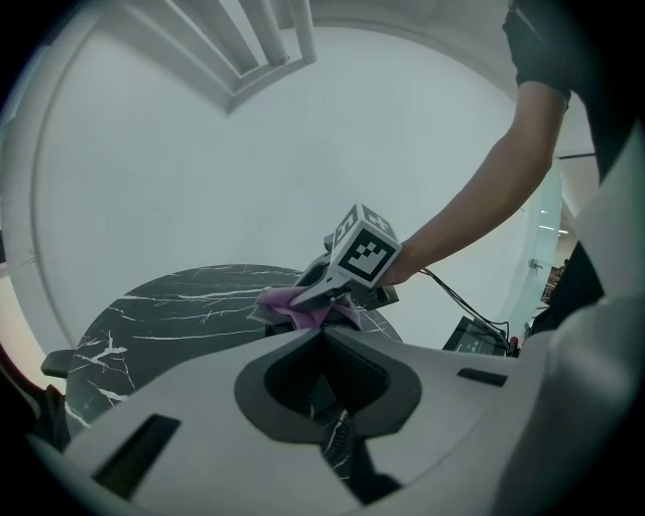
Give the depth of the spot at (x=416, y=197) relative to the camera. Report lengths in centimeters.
71.3 centimeters

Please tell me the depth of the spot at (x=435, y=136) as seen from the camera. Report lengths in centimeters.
60.8 centimeters

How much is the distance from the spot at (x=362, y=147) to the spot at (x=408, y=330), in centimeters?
103.1 centimeters

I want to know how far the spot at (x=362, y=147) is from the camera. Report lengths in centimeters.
68.3 centimeters

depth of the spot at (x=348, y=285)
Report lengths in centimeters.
18.8 centimeters

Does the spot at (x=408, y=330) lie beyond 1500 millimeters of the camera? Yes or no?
no

